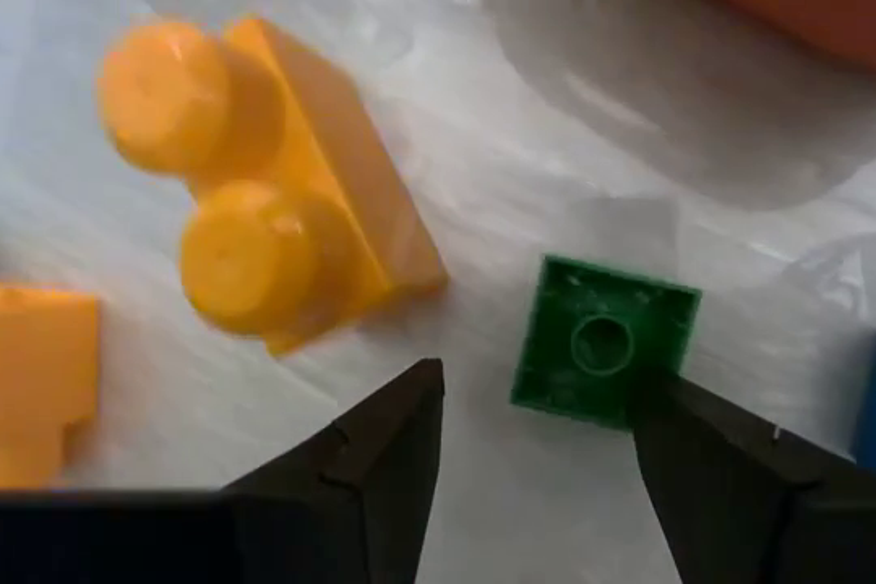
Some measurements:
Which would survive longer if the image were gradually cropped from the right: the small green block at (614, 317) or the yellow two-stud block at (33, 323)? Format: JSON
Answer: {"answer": "the yellow two-stud block"}
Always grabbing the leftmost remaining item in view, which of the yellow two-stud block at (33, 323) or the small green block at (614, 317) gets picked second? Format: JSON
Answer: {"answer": "the small green block"}
